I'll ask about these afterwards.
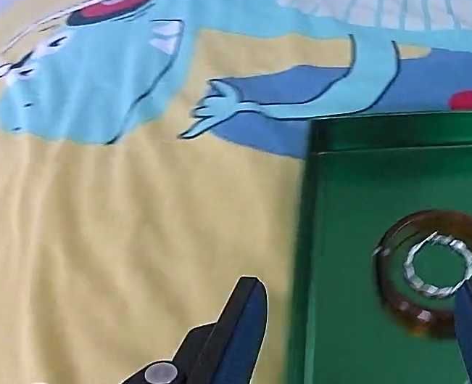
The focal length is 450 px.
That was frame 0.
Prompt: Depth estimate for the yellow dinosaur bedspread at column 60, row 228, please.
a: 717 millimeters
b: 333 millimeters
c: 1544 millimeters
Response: b: 333 millimeters

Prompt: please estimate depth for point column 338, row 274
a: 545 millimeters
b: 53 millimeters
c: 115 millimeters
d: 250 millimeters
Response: d: 250 millimeters

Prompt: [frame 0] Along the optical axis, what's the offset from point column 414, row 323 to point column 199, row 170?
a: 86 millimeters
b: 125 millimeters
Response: b: 125 millimeters

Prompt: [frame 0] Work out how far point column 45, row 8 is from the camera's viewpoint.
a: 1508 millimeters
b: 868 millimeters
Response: b: 868 millimeters

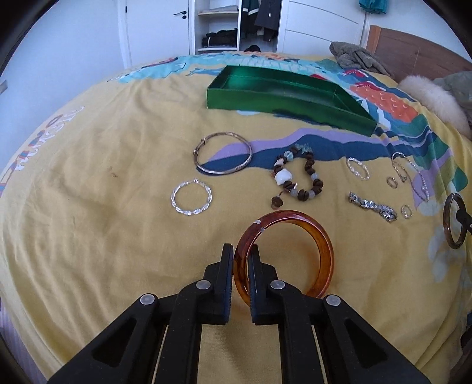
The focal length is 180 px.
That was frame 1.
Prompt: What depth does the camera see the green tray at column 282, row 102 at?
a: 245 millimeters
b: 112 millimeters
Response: a: 245 millimeters

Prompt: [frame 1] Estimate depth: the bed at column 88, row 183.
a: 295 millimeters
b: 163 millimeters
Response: b: 163 millimeters

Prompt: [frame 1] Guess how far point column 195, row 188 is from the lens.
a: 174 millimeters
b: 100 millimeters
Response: a: 174 millimeters

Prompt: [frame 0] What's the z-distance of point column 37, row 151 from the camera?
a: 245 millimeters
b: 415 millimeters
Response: b: 415 millimeters

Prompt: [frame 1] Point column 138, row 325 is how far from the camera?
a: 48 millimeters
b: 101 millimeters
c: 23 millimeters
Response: a: 48 millimeters

